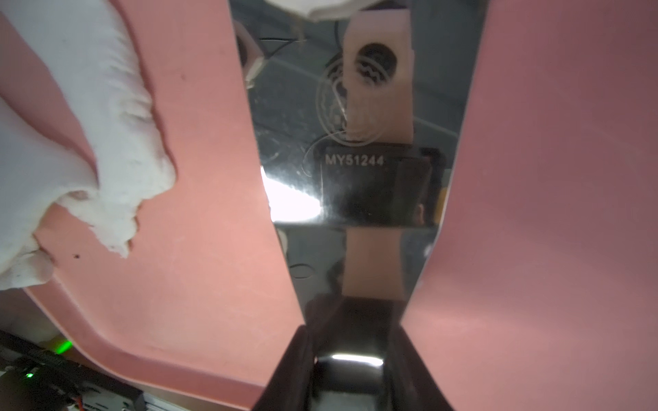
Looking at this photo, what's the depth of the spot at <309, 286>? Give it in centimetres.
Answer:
Its depth is about 8.4 centimetres.
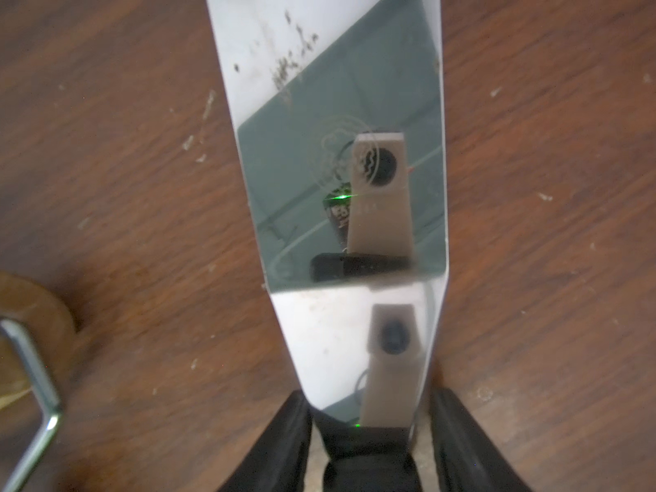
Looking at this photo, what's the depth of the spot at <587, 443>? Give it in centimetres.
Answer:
Its depth is about 8.7 centimetres.
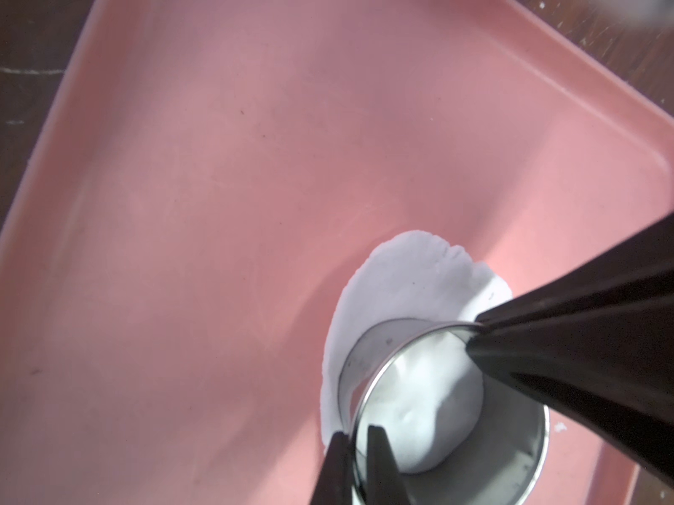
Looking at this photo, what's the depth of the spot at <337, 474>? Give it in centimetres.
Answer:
Its depth is about 6.9 centimetres.
